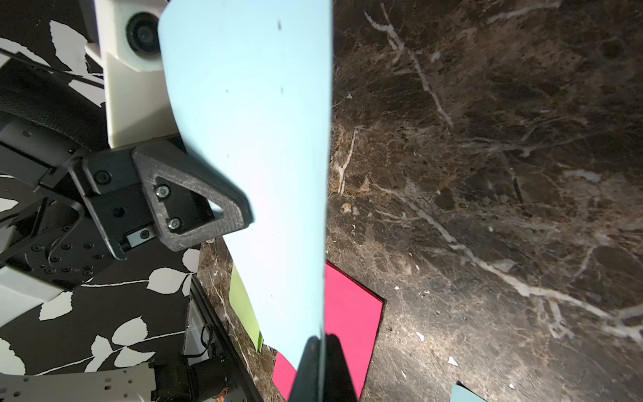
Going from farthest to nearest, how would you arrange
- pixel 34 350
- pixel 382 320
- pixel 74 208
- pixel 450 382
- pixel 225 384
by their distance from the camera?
pixel 34 350
pixel 225 384
pixel 382 320
pixel 450 382
pixel 74 208

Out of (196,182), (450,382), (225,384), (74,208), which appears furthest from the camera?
(225,384)

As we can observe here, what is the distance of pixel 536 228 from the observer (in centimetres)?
17.0

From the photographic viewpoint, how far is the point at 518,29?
0.18 metres

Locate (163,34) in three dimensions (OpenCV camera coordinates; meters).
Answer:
(-0.080, -0.079, 0.128)

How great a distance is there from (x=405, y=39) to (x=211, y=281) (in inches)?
23.63

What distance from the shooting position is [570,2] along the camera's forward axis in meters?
0.16

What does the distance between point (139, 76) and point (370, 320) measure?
26.2cm

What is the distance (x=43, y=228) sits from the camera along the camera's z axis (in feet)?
0.60

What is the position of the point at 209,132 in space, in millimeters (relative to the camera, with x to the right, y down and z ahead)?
(-58, -33, 131)

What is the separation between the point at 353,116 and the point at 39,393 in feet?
1.70

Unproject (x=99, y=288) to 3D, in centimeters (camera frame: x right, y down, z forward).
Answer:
(-53.4, 19.5, 61.2)

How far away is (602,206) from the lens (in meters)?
0.15

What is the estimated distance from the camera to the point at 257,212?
130 mm

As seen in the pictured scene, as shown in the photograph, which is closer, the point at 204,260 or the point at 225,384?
the point at 225,384

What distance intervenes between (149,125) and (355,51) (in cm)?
23.2

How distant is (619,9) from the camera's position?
0.478 ft

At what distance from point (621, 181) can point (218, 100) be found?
216 mm

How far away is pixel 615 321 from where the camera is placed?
5.64 inches

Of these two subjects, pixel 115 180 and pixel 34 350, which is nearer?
pixel 115 180

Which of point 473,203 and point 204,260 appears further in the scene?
point 204,260

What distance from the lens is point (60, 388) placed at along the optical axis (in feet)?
1.14

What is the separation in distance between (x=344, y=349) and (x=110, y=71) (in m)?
0.30
